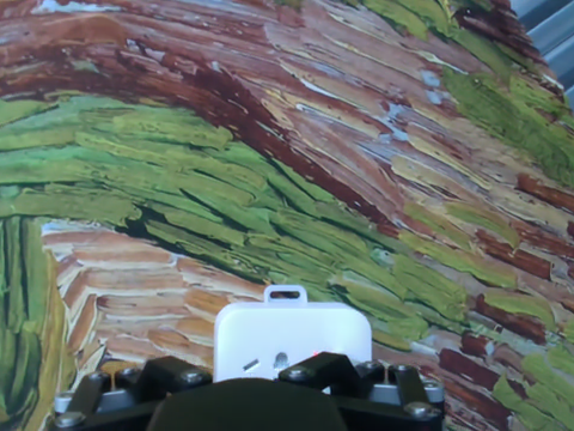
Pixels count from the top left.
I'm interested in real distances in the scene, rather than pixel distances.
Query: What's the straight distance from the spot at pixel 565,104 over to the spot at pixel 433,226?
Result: 10.3 cm
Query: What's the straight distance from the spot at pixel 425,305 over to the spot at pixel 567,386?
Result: 9.2 cm
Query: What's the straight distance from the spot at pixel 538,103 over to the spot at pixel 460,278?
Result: 10.7 cm
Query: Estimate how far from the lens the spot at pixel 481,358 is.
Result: 29.8 cm
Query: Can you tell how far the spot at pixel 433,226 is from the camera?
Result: 29.6 cm
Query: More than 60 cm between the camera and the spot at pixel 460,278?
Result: no
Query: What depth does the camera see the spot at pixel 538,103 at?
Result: 31.0 cm
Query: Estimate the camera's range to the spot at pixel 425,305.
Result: 29.3 cm
